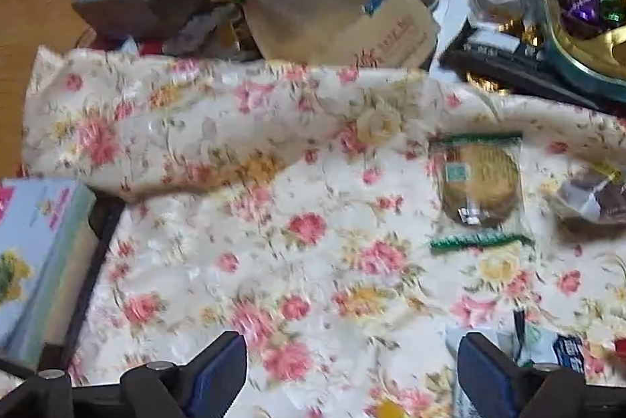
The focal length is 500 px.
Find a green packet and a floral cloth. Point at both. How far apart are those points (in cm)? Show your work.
Green packet: at (476, 168), depth: about 31.7 cm
Floral cloth: at (298, 231), depth: about 33.4 cm
Difference across the image: about 12.4 cm
Depth difference = 33.4 - 31.7 = 1.7 cm
Straight-line distance = sqrt(difference across the image^2 + depth difference^2) = sqrt(12.4^2 + 1.7^2) = 12.5 cm
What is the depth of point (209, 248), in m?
0.332
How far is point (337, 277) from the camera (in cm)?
31.3
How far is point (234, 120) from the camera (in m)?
0.317
